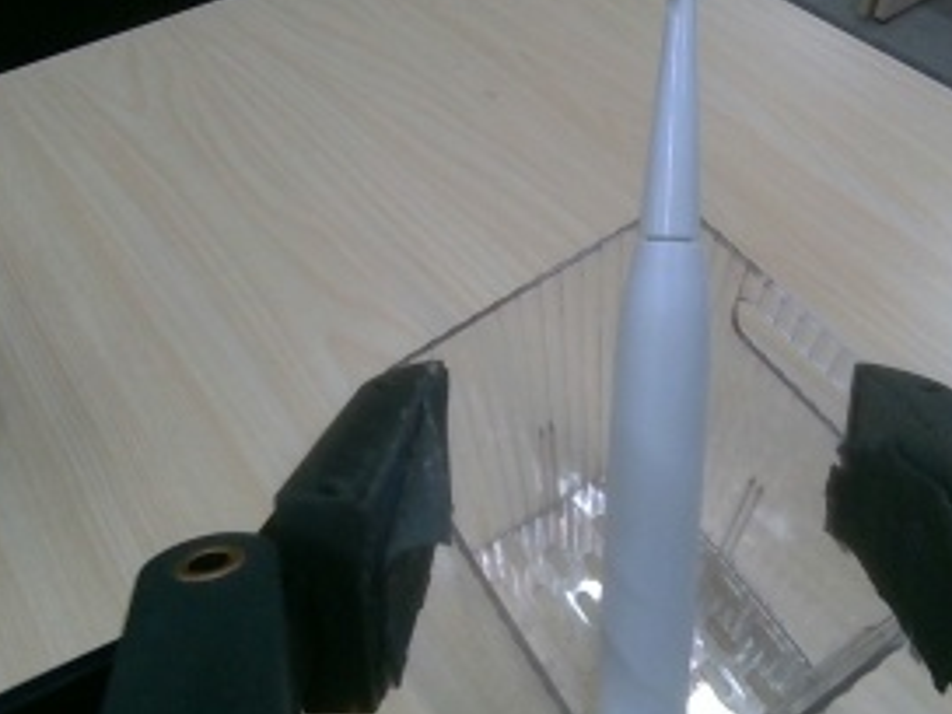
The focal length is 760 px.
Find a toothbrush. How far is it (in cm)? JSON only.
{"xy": [663, 358], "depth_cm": 18.0}
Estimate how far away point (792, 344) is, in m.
0.18
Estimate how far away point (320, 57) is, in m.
0.43
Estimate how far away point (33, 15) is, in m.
0.49
